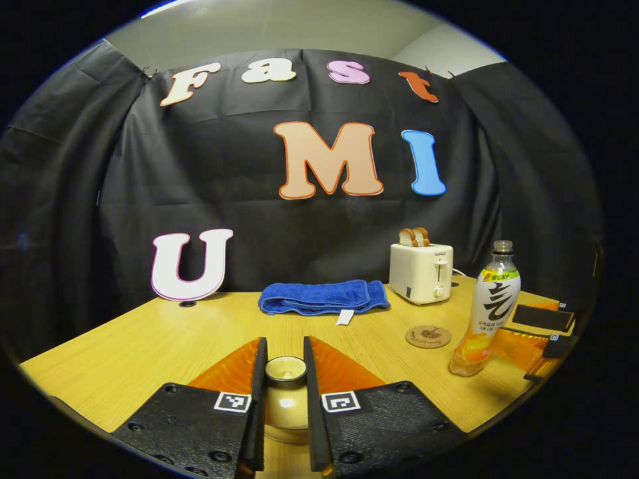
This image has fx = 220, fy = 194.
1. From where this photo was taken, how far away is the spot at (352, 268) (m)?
The camera is separated from the spot at (352, 268) by 0.769 m.
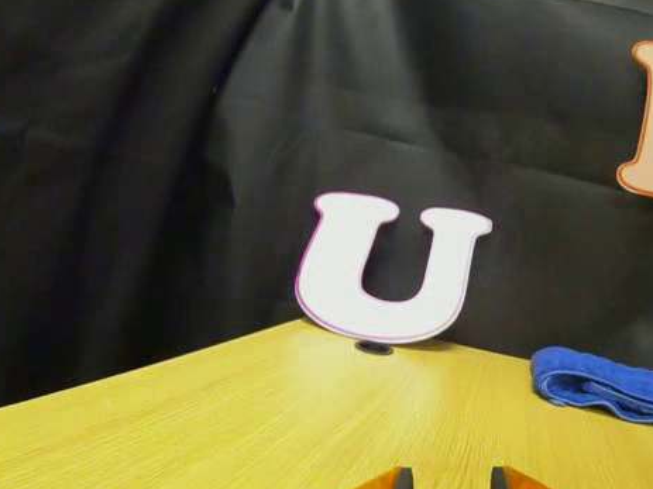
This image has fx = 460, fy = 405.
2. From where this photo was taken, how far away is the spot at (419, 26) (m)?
The camera is separated from the spot at (419, 26) by 0.831 m.
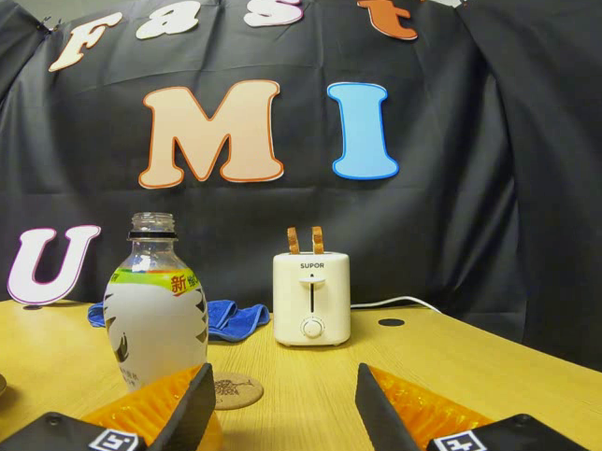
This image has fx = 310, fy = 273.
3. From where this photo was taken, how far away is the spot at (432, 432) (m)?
The camera is separated from the spot at (432, 432) by 0.073 m.
